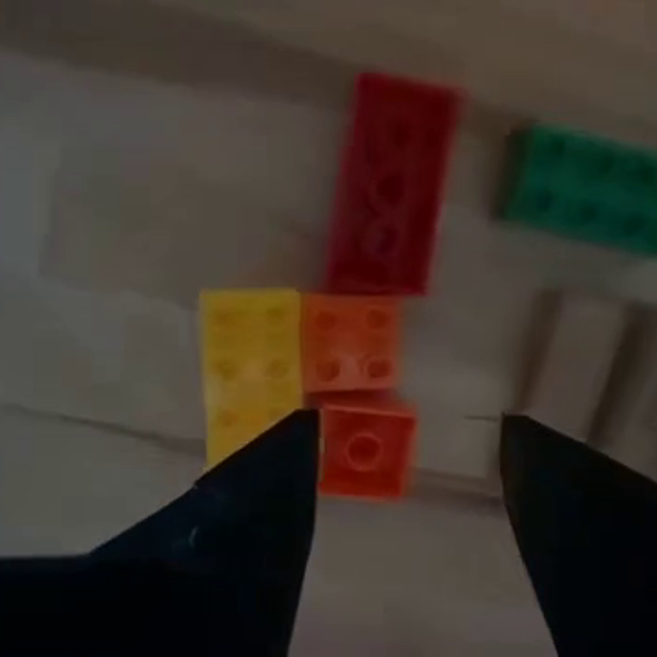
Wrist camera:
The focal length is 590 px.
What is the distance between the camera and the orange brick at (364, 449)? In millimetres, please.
The orange brick at (364, 449) sits about 198 mm away.
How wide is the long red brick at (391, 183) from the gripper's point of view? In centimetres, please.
roughly 3.2 cm
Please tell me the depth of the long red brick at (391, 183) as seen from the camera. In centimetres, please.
Somewhere near 18.3 cm.
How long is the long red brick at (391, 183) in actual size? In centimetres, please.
It measures roughly 6.6 cm.
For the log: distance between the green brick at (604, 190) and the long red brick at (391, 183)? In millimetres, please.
It comes to 71 mm.
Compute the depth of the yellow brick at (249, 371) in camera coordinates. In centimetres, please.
The yellow brick at (249, 371) sits about 19.0 cm away.
